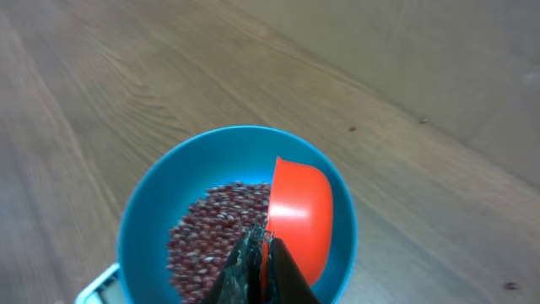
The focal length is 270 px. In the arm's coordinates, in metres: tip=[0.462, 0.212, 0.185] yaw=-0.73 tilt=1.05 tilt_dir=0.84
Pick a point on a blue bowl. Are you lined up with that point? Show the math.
Blue bowl: at (229, 154)
Going straight down, the gripper lands: below the image
Gap right in the image ≈ -0.037 m
Gap up in the image ≈ 0.121 m
Image right, in the arm's axes = (cos(yaw), sin(yaw)) = (cos(-0.73), sin(-0.73)) = (0.745, -0.667)
Image up, in the arm's axes = (-sin(yaw), cos(yaw)) = (0.667, 0.745)
Move = gap right · image right + gap up · image up = -0.037 · (0.745, -0.667) + 0.121 · (0.667, 0.745) = (0.053, 0.115) m
Target = tip + move = (0.462, 0.212) + (0.053, 0.115) = (0.515, 0.327) m
Length of the move = √(0.053² + 0.115²) = 0.127 m
Lined up (within 0.02 m)? 0.127 ≥ 0.02, so no
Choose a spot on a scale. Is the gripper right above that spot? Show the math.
Scale: at (102, 292)
Going straight down, the gripper lands: below the image
Gap right in the image ≈ -0.152 m
Gap up in the image ≈ 0.011 m
Image right, in the arm's axes = (cos(yaw), sin(yaw)) = (cos(-0.73), sin(-0.73)) = (0.745, -0.667)
Image up, in the arm's axes = (-sin(yaw), cos(yaw)) = (0.667, 0.745)
Move = gap right · image right + gap up · image up = -0.152 · (0.745, -0.667) + 0.011 · (0.667, 0.745) = (-0.106, 0.110) m
Target = tip + move = (0.462, 0.212) + (-0.106, 0.110) = (0.356, 0.322) m
Length of the move = √((-0.106)² + 0.110²) = 0.153 m
Lined up (within 0.02 m)? 0.153 ≥ 0.02, so no
